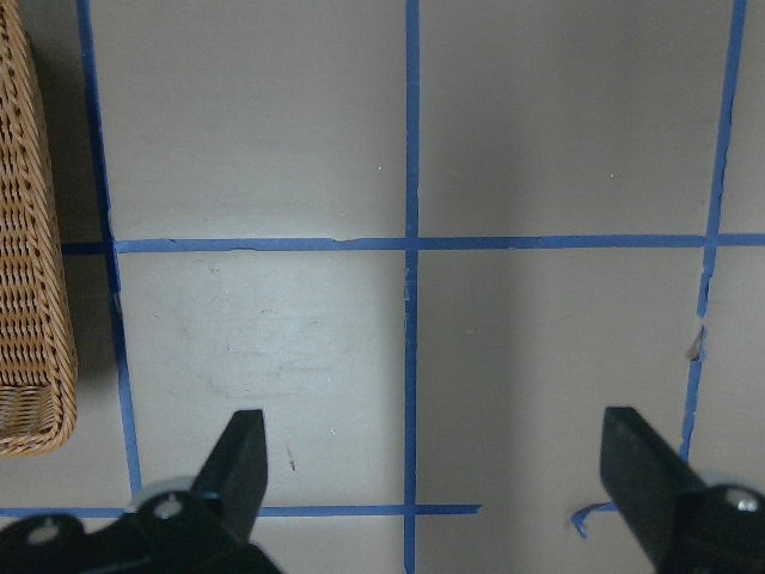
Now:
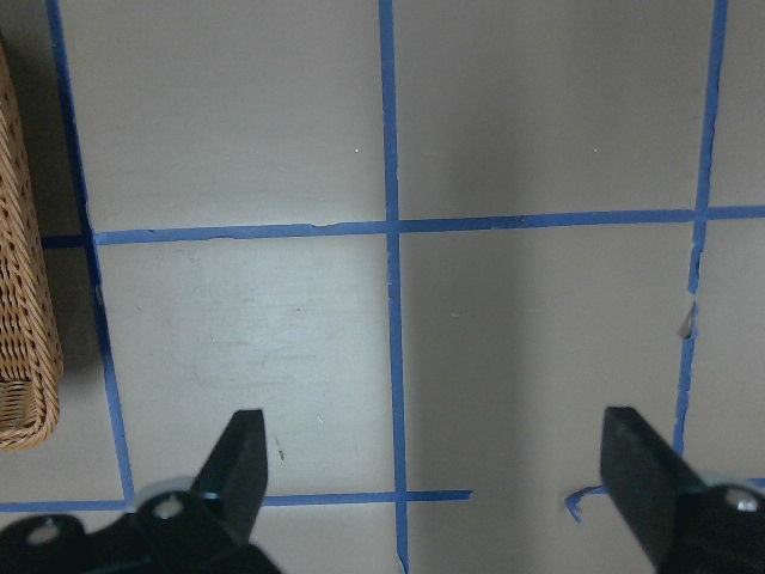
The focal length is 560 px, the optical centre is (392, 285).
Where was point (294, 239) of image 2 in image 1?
[314, 253]
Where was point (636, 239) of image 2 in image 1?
[648, 263]
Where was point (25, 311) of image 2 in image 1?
[48, 317]
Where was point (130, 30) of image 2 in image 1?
[161, 43]
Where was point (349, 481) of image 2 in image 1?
[359, 493]
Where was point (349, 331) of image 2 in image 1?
[365, 345]
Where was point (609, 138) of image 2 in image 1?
[625, 163]
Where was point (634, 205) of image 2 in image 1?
[647, 229]
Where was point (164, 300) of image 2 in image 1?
[182, 310]
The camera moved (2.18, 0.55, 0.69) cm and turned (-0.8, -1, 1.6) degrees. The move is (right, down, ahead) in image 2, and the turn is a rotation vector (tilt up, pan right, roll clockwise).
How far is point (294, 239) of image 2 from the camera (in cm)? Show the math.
In image 1: (314, 253)
Lens distortion: small
Without the rotation = (314, 253) rotated by (0.8, 1, -1.6) degrees = (323, 247)
Shift in x = 323 - 294 = 29 px
Pixels from centre = 323 - 392 = -69 px
Depth = (focal length · move right - pixels from centre · move ahead) / shift = (560 · 2.18 - (-69) · 0.69) / 29 = (1220.8 - (-47.61)) / 29 = 1268.41 / 29 = 43.7 cm
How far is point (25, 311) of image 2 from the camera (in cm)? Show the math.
In image 1: (48, 317)
Lens distortion: small
Without the rotation = (48, 317) rotated by (0.8, 1, -1.6) degrees = (62, 318)
Shift in x = 62 - 25 = 37 px
Pixels from centre = 62 - 392 = -330 px
Depth = (focal length · move right - pixels from centre · move ahead) / shift = (560 · 2.18 - (-330) · 0.69) / 37 = (1220.8 - (-227.7)) / 37 = 1448.5 / 37 = 39.1 cm
